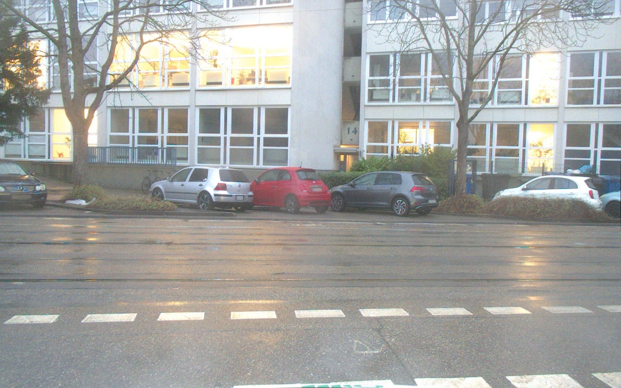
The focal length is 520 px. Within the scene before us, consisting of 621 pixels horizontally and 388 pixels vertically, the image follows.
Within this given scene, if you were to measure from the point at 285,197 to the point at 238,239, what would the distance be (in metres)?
6.81

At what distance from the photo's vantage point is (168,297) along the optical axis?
19.7 ft

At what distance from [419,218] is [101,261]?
10.8 meters

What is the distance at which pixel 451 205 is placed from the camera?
63.3 feet

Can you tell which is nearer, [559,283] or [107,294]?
[107,294]

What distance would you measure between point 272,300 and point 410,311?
1.56 meters

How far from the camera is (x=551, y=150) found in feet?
107

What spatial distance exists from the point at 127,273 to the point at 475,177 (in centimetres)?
2409

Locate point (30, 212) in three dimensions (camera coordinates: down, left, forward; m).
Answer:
(0.60, 8.19, 14.99)

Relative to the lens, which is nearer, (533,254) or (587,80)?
(533,254)

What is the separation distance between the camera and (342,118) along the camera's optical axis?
3659cm

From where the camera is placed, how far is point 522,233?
12.8 m

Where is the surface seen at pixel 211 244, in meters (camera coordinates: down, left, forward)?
(0.98, 1.98, 9.90)

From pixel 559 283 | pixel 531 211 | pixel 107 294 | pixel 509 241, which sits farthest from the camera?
pixel 531 211

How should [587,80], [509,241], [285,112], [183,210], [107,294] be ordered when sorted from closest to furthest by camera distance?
[107,294]
[509,241]
[183,210]
[285,112]
[587,80]

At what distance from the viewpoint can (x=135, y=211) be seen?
1498 cm

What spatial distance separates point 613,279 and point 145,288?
6452mm

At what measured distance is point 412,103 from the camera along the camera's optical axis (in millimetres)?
30175

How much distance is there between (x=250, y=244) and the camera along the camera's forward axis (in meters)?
9.93

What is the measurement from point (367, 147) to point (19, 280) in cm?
2583

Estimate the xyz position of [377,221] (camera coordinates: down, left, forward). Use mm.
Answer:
(872, -1871, 15740)

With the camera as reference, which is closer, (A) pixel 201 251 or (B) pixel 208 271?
(B) pixel 208 271

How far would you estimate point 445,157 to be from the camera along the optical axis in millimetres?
25249
